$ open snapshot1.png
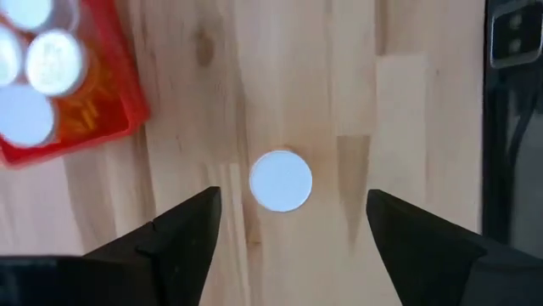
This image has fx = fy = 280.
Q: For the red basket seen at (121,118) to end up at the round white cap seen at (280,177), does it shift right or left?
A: right
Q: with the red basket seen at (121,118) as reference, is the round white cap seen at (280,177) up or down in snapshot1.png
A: down
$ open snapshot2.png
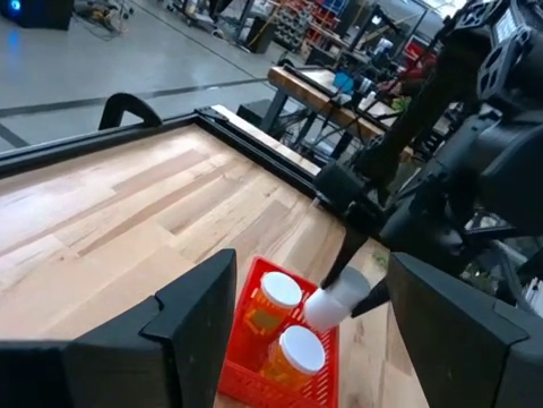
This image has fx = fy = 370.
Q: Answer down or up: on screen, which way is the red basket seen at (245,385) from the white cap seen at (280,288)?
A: down
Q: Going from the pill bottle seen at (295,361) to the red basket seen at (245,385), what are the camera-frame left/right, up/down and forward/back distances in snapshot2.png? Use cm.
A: left: 4.4 centimeters / down: 2.2 centimeters / forward: 0.2 centimeters
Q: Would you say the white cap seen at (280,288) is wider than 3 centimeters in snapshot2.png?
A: yes
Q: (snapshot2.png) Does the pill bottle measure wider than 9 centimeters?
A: no
